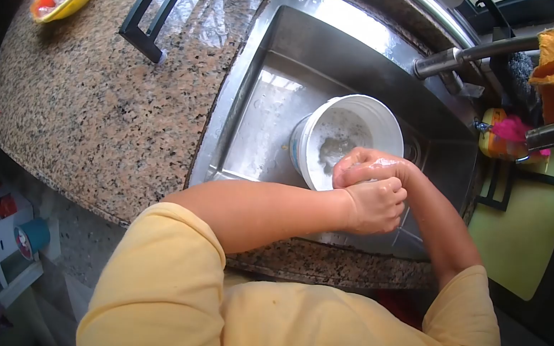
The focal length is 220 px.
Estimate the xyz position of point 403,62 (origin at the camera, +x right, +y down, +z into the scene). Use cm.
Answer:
(26.4, -22.9, 35.9)

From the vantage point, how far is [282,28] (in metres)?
0.396

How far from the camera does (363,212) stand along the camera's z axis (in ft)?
0.903

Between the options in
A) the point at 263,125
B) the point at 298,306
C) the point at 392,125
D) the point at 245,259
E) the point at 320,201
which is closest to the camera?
the point at 298,306

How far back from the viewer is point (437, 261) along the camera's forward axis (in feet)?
0.795

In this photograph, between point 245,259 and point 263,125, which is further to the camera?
point 263,125

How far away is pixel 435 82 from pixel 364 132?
0.224 meters

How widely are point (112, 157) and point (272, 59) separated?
1.471 feet

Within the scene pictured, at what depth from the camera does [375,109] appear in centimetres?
40.6

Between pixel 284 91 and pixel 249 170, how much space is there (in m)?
0.221

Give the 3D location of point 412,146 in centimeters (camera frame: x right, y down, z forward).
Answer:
(46.0, -9.1, 64.0)

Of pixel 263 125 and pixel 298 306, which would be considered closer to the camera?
pixel 298 306

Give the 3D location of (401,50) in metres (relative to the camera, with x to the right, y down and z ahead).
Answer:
(0.260, -0.257, 0.353)

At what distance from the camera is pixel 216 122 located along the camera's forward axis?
0.318 metres

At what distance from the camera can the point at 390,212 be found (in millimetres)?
269

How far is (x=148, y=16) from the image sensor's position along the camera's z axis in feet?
0.856

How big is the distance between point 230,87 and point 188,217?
0.739ft

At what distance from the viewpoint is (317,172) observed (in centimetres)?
48.4

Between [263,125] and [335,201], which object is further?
[263,125]

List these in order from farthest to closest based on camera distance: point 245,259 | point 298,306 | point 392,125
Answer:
1. point 392,125
2. point 245,259
3. point 298,306

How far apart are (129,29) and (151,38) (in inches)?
2.42

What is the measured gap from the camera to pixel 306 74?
550 mm

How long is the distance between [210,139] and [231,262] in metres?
0.211
